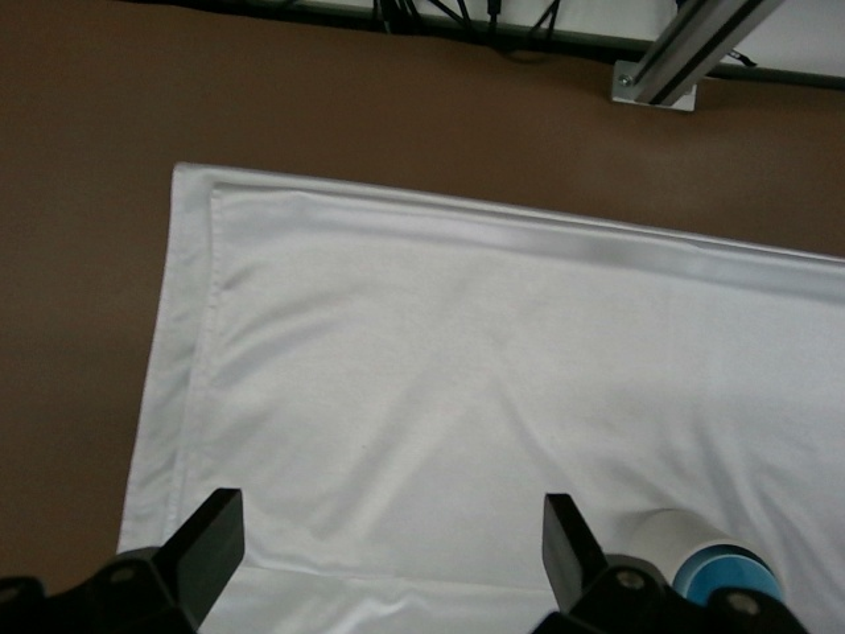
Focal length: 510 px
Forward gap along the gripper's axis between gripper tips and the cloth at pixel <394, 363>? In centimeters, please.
31.7 centimeters.
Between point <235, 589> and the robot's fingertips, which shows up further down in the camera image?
Point <235, 589>.
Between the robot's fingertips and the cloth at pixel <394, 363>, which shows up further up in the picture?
The cloth at pixel <394, 363>.
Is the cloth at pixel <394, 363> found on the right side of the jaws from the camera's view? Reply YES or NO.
NO.
